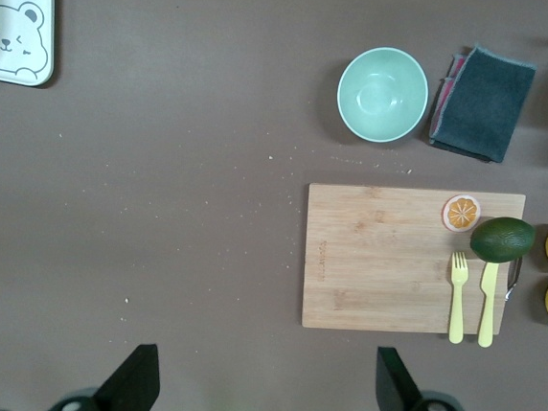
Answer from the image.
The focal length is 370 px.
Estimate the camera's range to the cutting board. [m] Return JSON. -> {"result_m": 0.575}
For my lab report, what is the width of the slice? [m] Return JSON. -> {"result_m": 0.057}
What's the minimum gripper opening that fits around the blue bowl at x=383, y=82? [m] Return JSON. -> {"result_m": 0.118}
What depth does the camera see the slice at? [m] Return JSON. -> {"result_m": 0.556}
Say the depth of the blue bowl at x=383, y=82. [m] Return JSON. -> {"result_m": 0.517}
